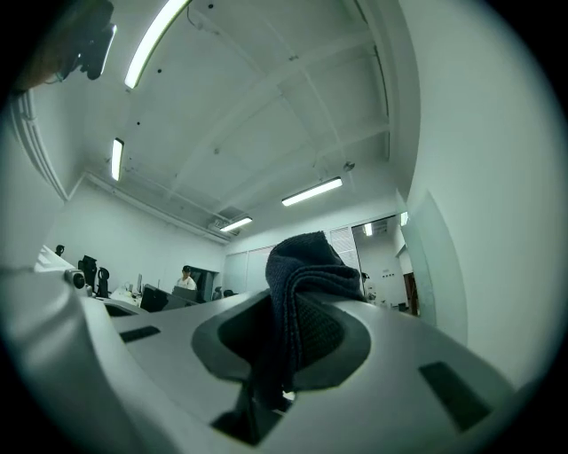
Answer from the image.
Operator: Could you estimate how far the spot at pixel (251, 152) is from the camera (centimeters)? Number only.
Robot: 243.0
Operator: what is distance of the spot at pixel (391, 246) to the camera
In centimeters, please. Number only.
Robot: 440.6
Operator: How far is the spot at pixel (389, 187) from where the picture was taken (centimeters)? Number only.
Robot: 223.7
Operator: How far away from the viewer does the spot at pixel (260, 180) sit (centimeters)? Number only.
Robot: 288.9
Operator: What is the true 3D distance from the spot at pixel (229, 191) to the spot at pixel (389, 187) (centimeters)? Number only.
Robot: 378.0
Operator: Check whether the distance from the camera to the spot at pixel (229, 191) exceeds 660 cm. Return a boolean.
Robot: False
